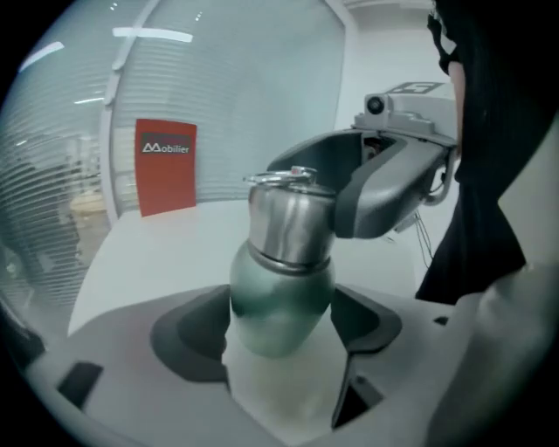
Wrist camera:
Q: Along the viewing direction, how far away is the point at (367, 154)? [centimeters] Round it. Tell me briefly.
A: 10 cm, roughly.
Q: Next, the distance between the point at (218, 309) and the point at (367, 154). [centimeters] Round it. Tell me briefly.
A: I'd say 17 cm.
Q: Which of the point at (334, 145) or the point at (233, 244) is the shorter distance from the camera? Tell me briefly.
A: The point at (334, 145) is closest.
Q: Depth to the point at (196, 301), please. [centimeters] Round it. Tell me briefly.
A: 5 cm or so.
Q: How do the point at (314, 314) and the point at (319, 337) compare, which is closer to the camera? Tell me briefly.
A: The point at (314, 314) is closer to the camera.
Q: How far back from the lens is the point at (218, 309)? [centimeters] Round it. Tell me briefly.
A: Roughly 6 cm from the viewpoint.
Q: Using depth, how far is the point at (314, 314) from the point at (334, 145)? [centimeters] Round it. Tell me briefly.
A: 13 cm
